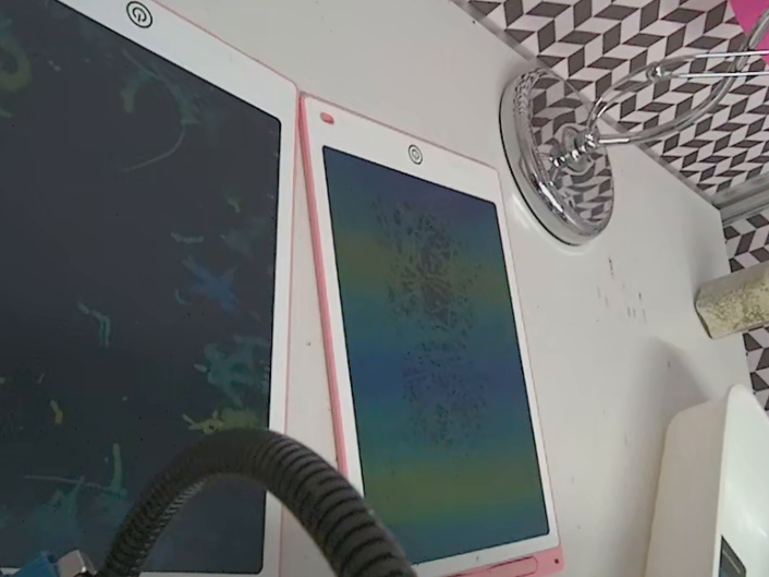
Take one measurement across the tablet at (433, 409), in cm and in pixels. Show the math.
Real size ≈ 27.6 cm
Edge pixels: (389, 128), (460, 574)
Size in the image = √((460 - 389)² + (574 - 128)²) = 452 px
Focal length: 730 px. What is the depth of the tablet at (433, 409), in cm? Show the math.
Depth = focal length × real size / size in the image = 730 × 27.6 / 452 = 44.6 cm
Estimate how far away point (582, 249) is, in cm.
66.3
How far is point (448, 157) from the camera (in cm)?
54.7
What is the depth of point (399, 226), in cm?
48.6
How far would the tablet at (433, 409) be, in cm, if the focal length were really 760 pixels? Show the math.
Depth = focal length × real size / size in the image = 760 × 27.6 / 452 = 46.4 cm
